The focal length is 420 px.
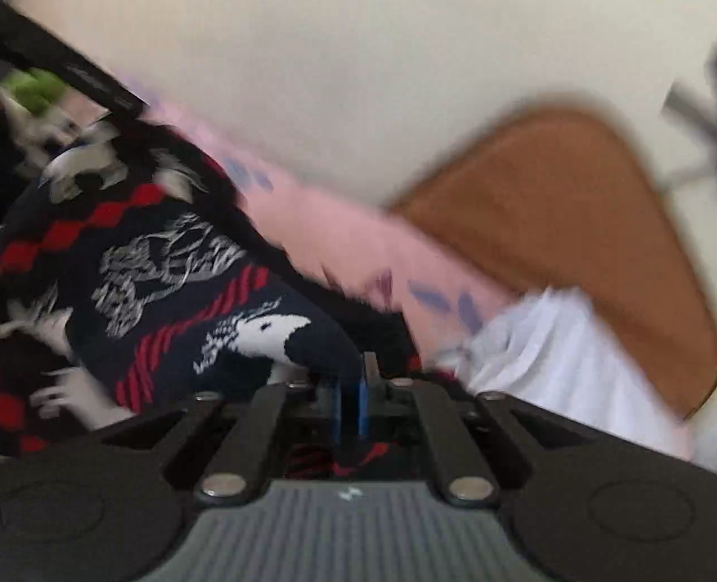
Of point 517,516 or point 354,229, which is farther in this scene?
point 354,229

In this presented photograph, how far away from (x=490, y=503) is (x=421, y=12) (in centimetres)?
29.5

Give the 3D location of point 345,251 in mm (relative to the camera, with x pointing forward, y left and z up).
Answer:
(342, 11, 32)

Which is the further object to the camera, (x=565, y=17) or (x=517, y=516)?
(x=565, y=17)

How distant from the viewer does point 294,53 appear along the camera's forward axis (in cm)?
27.1

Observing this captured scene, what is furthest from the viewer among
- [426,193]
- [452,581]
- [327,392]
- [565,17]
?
[426,193]

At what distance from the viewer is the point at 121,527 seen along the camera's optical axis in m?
0.045

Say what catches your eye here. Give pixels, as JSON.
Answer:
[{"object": "brown headboard", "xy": [554, 198]}, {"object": "white cloth", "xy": [554, 355]}]

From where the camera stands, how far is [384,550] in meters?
0.046

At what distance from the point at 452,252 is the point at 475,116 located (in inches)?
4.34

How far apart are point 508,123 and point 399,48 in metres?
0.097

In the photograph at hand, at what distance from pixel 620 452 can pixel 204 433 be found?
0.080m

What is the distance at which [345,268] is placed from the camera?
342 mm

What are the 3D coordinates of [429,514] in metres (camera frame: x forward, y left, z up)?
(0.053, -0.010, -0.032)

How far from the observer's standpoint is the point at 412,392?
0.099 meters

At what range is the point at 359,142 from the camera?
30.5cm

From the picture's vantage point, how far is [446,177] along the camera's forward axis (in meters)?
0.307

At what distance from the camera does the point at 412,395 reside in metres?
0.097
